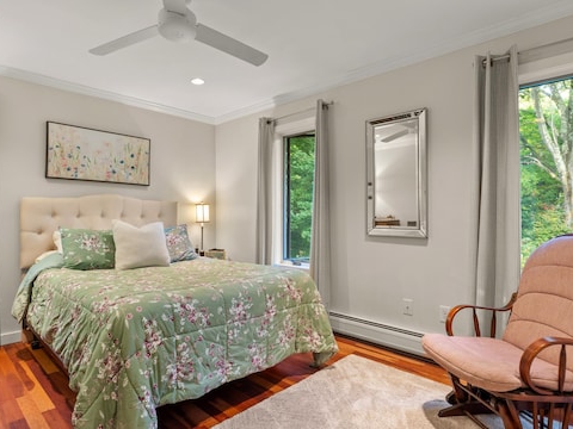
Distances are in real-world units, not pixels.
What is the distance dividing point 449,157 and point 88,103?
3432mm

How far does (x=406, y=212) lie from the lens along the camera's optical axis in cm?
318

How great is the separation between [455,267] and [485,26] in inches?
69.1

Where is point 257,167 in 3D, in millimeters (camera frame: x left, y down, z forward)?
(361, -563, 4282)

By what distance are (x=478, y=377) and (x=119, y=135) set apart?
146 inches

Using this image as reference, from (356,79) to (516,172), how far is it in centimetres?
159

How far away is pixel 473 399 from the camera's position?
220 cm

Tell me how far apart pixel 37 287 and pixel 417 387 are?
280 cm

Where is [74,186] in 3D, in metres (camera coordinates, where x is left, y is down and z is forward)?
(2.15, -0.28, 3.45)

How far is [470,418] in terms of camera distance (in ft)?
6.92

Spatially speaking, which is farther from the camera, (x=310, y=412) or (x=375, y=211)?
(x=375, y=211)

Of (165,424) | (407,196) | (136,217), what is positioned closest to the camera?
(165,424)

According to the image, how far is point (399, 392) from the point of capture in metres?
2.42

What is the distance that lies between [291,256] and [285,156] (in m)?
1.19

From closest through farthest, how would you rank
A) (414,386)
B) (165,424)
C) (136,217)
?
1. (165,424)
2. (414,386)
3. (136,217)

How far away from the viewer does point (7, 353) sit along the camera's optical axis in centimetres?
277

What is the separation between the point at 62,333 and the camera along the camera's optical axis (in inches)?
77.6

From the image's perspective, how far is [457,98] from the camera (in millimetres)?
2901

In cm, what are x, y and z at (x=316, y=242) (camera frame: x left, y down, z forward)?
(-29, 28, 358)

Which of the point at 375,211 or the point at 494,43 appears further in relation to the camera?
the point at 375,211

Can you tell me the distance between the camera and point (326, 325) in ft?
8.92

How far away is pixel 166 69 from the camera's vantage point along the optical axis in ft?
10.4

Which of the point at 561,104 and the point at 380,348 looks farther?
the point at 380,348
